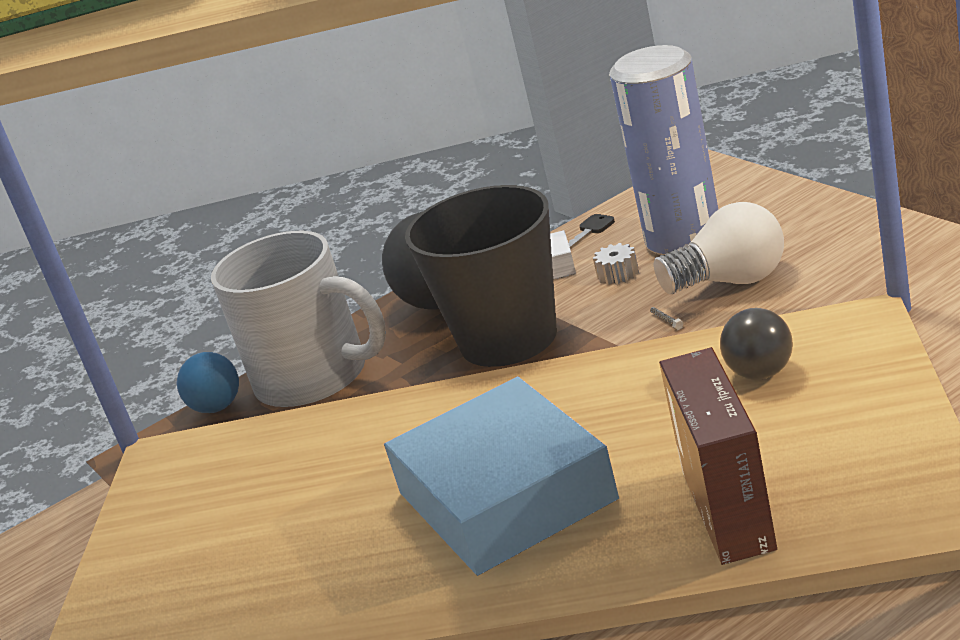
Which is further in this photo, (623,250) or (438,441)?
(623,250)

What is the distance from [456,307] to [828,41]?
9.274 ft

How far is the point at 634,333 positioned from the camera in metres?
0.906

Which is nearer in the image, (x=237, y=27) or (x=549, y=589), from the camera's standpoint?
(x=237, y=27)

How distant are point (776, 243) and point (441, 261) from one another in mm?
210

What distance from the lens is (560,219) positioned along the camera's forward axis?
310.3 cm

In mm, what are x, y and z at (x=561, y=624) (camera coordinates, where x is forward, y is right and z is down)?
(683, 38, 143)

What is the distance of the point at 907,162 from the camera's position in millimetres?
1221

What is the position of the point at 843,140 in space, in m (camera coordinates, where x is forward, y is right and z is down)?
(3.103, 0.778, -0.384)

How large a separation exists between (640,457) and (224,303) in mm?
291

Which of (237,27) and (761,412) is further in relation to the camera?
(761,412)

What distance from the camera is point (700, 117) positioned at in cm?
93.9

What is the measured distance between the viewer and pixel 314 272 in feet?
2.942

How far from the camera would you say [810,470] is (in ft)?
2.392

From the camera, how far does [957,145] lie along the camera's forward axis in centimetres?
116.5

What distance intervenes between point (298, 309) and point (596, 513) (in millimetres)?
254

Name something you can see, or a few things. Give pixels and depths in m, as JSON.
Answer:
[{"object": "mug", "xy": [294, 318], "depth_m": 0.897}, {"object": "bulb", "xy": [725, 250], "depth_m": 0.895}]

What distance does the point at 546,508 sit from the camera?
72.5cm
